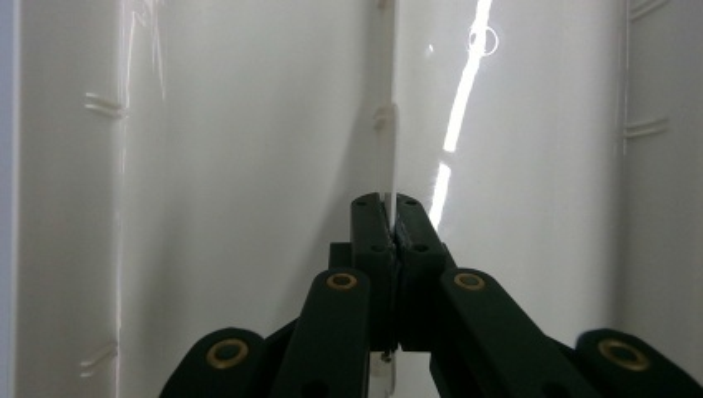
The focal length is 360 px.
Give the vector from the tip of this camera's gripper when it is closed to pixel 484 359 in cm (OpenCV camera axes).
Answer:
(1.0, 1.8, -5.7)

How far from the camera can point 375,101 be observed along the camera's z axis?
16.7cm

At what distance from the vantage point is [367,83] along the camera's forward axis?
0.546 ft

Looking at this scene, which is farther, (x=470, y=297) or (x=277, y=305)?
(x=277, y=305)

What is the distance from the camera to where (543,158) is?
0.572 feet

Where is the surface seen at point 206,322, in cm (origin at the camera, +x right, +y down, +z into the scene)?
(-6.6, 5.7, 16.4)

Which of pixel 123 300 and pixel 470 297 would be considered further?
pixel 123 300

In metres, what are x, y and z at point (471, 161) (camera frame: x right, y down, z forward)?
(0.058, -0.018, 0.171)

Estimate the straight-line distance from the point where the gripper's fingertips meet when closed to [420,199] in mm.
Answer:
62

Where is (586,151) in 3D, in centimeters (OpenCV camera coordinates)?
(11.7, -2.3, 17.6)

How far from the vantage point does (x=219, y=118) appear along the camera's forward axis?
16.3 cm

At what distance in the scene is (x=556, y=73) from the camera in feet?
0.571

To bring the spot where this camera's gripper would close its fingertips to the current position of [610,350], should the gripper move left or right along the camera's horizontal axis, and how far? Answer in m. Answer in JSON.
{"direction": "right", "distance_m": 0.032}

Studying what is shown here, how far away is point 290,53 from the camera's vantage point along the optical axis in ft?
0.541

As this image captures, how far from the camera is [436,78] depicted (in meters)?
0.169

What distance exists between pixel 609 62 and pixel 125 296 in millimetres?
256

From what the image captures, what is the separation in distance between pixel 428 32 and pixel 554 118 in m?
0.074

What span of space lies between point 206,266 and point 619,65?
22.2cm

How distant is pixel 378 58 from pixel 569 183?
111 mm

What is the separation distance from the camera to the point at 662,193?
159 mm

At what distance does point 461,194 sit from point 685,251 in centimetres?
9.0

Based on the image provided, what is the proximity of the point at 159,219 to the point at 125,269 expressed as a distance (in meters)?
0.027

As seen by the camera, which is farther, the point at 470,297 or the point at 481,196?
the point at 481,196

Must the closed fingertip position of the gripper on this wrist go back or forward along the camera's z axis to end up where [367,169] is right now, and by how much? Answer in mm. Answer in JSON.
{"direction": "forward", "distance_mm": 55}

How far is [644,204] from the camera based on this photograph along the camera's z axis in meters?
0.167
